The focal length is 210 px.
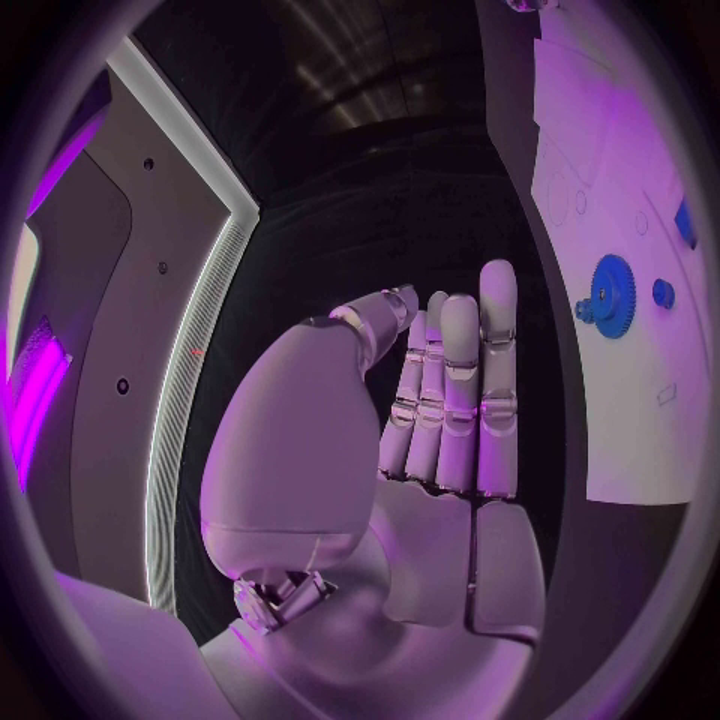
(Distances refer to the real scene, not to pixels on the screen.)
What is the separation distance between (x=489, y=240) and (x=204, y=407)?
170.8cm

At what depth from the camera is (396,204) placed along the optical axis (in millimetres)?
793

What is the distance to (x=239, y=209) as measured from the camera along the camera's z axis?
1372mm

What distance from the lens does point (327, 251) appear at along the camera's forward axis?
0.905m

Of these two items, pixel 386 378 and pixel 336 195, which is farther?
pixel 336 195

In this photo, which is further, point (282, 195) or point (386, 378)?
point (282, 195)

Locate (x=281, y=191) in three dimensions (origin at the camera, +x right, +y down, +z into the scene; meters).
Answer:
(-0.644, -1.085, 1.341)

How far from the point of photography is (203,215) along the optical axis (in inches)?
46.93

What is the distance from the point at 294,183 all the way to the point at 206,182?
81.5 cm

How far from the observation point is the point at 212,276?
1.277m

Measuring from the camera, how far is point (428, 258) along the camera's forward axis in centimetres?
66.8

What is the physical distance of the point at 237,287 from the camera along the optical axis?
1.257 metres

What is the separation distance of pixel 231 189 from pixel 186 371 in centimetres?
125.6

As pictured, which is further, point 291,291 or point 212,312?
point 212,312

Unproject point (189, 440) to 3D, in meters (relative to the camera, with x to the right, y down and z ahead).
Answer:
(-1.280, 0.475, 1.151)

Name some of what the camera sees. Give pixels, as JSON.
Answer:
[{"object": "gear", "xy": [611, 293]}]

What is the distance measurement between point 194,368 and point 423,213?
65.12 inches

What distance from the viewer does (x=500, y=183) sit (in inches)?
23.60
